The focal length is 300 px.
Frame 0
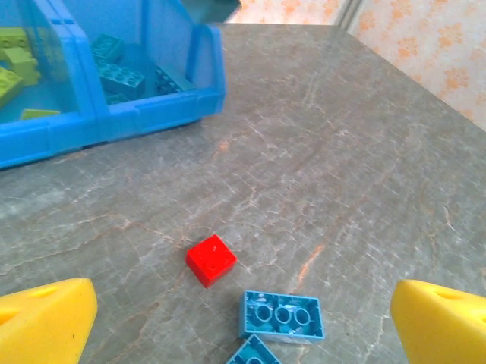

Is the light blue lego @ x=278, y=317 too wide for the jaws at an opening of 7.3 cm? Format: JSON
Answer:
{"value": false}
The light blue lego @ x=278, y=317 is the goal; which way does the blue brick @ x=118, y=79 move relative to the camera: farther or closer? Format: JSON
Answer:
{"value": "closer"}
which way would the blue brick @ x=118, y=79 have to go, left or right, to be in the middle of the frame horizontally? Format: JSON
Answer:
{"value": "right"}
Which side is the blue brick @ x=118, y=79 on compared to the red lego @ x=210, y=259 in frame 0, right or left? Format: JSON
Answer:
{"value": "left"}
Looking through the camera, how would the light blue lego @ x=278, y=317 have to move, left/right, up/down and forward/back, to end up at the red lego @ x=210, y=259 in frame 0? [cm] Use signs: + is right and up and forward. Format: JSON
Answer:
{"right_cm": -5.7, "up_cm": 4.3, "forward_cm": 1.5}
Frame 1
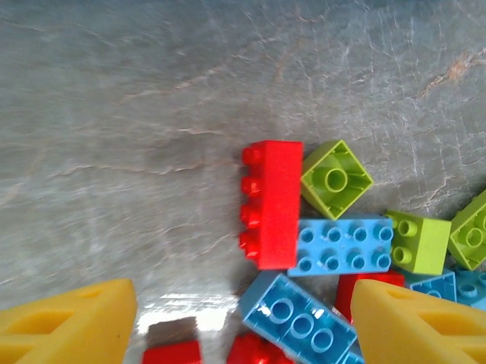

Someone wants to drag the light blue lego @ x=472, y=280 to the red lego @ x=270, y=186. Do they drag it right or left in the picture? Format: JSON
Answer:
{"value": "left"}
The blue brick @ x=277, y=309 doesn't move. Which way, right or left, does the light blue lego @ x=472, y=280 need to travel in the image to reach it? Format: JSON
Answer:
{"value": "left"}
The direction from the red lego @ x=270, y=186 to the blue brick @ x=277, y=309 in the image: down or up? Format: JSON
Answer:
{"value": "down"}
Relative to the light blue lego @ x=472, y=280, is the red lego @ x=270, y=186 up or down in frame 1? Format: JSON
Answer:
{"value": "up"}
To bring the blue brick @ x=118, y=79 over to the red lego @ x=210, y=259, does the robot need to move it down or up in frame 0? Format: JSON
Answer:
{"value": "down"}
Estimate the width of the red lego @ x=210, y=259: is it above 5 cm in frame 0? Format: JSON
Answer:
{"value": false}
